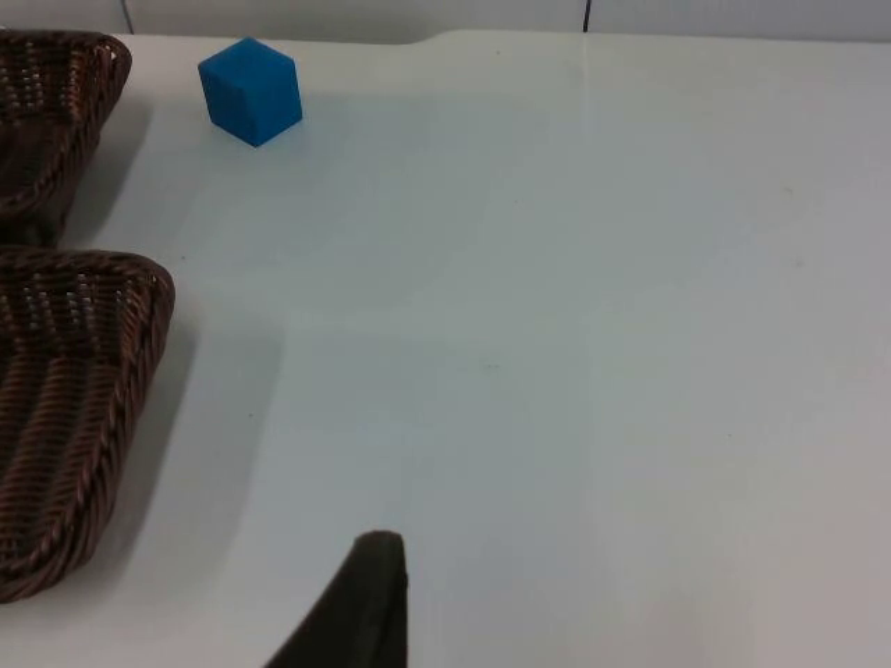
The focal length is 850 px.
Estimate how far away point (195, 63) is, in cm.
69.9
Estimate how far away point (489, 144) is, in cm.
63.1
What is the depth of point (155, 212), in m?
0.580
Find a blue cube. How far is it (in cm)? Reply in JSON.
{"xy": [252, 92], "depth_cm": 59.4}
